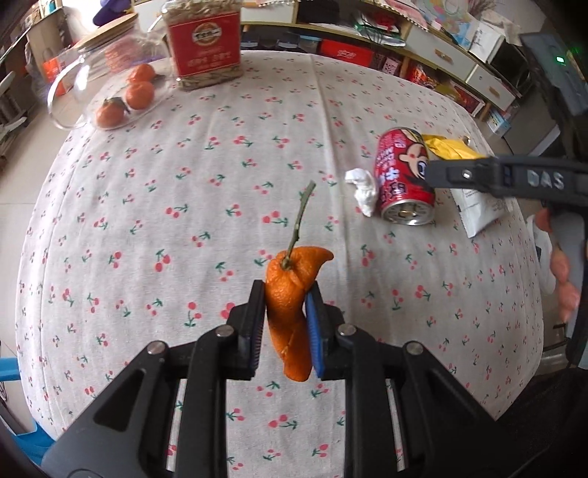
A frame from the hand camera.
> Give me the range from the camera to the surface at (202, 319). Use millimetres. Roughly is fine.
around 139 millimeters
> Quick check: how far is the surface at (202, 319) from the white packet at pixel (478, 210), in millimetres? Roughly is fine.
around 295 millimeters
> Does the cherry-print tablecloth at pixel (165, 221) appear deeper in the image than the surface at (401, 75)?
no
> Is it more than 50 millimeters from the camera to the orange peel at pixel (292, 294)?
yes
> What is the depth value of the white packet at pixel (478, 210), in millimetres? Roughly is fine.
around 187 millimeters
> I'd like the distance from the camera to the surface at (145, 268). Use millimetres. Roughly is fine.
around 147 millimeters
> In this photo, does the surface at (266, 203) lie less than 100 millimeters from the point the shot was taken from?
no
